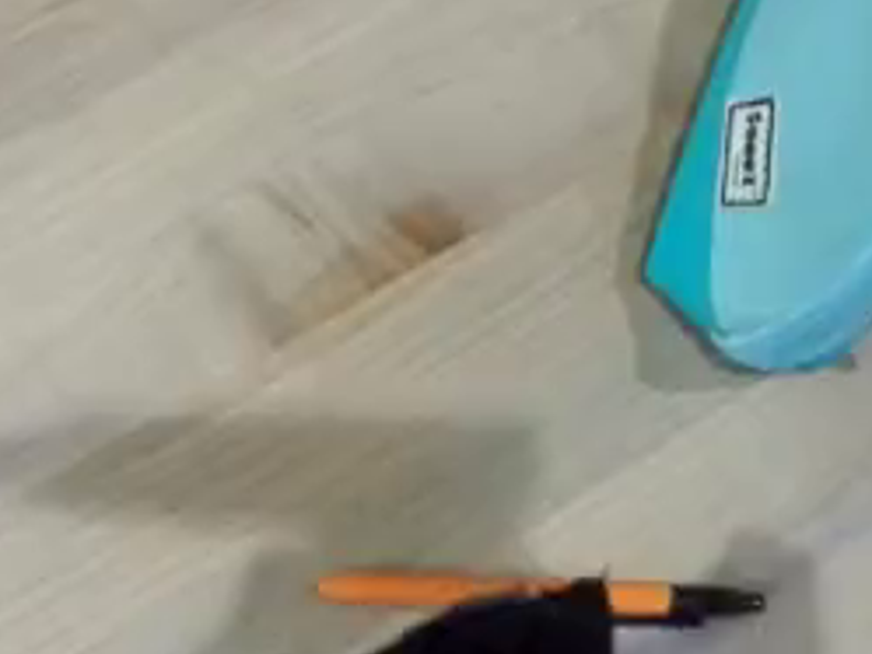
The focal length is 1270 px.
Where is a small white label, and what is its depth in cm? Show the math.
Location: (747, 173)
Endpoints: (745, 206), (752, 104)
Apparent size = sqrt((752 - 745)**2 + (206 - 104)**2) = 102 px
Actual size ~ 3.1 cm
Depth = focal length * actual size / apparent size = 1270 * 3.1 / 102 = 38.6 cm
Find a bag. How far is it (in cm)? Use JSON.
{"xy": [842, 145], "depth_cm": 37.0}
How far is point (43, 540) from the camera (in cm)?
38.0
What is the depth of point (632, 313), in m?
0.429
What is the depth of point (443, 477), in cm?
41.1
